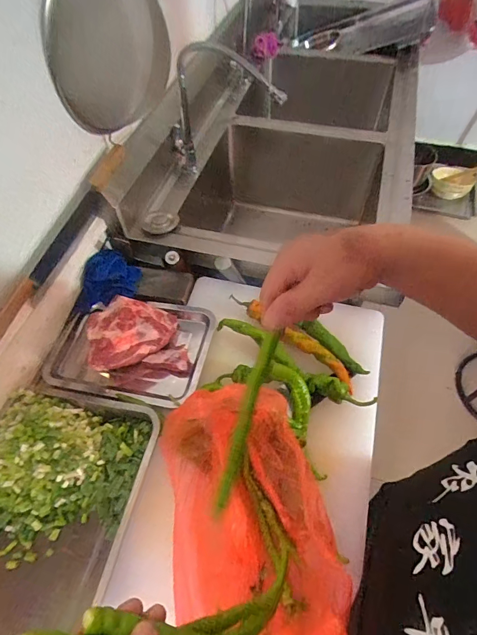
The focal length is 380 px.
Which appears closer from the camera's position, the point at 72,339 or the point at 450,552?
the point at 450,552

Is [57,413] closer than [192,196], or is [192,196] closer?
[57,413]

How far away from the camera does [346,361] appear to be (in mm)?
675

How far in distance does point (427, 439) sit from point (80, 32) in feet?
5.690

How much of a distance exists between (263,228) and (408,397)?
0.866m

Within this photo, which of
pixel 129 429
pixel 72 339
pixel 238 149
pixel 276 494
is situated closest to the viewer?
pixel 276 494

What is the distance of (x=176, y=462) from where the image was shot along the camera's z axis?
56.8 centimetres

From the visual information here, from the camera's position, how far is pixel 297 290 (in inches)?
12.81

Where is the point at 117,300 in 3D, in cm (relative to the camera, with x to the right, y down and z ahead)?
(-23.7, -3.4, 74.5)

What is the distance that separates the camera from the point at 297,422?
0.625 m

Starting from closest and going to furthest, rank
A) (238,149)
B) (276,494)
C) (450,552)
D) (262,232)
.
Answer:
(450,552) → (276,494) → (238,149) → (262,232)

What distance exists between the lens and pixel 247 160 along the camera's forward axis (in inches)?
50.29

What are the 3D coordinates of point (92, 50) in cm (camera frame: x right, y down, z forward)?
(-34.9, -63.8, 90.7)

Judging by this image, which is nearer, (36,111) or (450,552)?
(450,552)

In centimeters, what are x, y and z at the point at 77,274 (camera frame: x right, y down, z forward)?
(-33.5, -9.0, 79.2)

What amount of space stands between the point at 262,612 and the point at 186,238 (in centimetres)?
69.2

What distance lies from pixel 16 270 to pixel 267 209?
2.875ft

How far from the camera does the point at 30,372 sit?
70.7cm

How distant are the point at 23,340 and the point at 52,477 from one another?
245 mm

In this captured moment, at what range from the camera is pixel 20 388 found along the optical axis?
2.220 ft

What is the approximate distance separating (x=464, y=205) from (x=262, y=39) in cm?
140.3

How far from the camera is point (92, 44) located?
0.895 metres

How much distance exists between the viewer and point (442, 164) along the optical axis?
6.788ft
